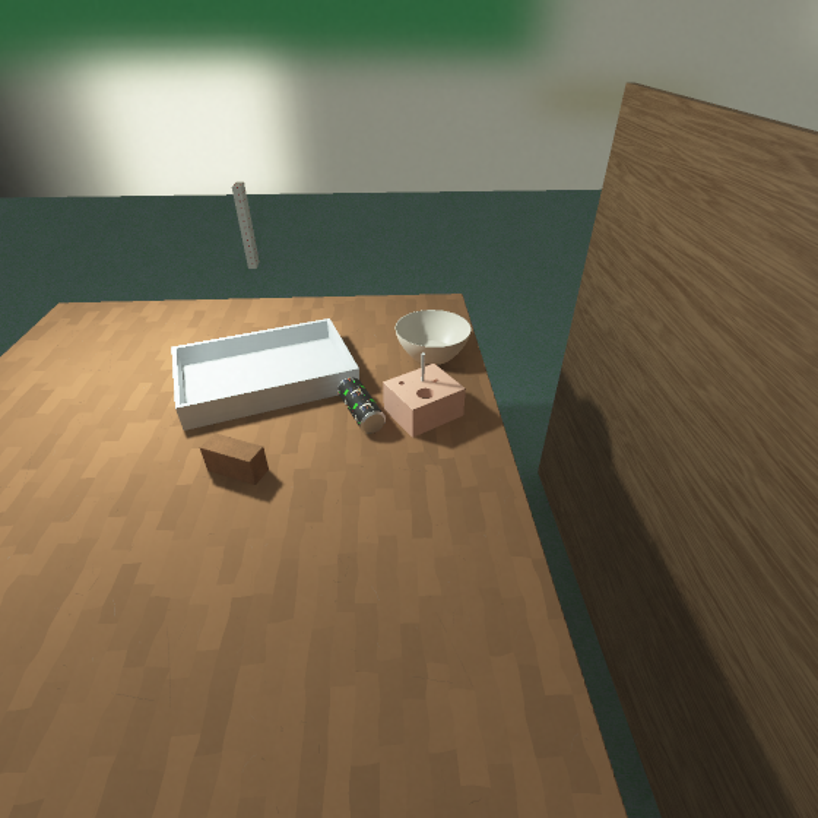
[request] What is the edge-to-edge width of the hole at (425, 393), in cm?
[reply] 4cm
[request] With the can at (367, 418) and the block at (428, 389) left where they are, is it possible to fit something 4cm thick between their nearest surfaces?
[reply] nope
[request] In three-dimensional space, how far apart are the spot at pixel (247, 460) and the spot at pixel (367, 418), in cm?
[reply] 23cm
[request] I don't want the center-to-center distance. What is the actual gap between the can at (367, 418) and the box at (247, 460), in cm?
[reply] 18cm
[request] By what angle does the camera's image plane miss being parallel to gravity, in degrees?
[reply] 38 deg
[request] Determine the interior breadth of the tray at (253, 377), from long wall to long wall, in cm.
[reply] 22cm
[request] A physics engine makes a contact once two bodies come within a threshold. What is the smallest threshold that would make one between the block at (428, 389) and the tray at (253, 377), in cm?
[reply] 8cm
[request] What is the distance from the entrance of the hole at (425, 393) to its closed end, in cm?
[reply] 2cm
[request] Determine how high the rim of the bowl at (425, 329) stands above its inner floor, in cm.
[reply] 7cm
